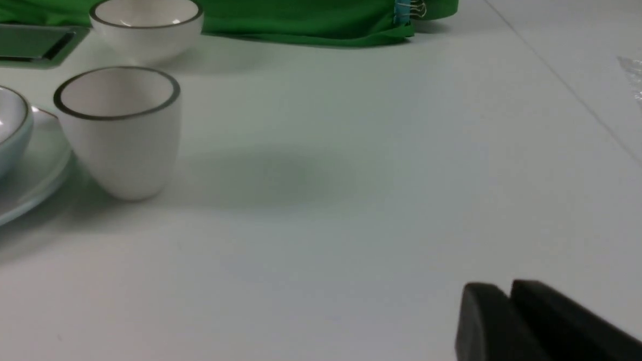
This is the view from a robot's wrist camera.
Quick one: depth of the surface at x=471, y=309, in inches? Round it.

4 in

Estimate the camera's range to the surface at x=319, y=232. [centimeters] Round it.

34 cm

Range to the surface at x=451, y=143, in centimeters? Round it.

45 cm

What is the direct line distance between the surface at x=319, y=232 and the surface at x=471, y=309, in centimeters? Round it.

25 cm

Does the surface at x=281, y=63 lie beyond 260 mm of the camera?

yep

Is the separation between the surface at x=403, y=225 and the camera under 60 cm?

yep

